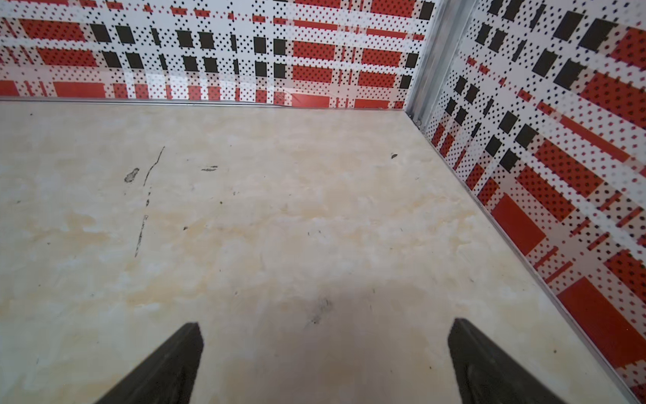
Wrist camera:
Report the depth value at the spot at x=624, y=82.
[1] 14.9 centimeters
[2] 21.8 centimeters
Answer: [2] 21.8 centimeters
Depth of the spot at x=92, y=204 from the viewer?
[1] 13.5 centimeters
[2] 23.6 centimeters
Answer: [2] 23.6 centimeters
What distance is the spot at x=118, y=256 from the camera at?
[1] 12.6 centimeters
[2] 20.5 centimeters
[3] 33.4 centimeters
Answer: [2] 20.5 centimeters
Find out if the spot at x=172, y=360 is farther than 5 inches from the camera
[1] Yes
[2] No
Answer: [2] No
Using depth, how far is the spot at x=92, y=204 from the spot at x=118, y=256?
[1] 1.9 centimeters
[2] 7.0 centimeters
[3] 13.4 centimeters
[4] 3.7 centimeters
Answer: [2] 7.0 centimeters
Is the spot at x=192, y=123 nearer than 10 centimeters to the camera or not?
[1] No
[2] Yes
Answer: [1] No
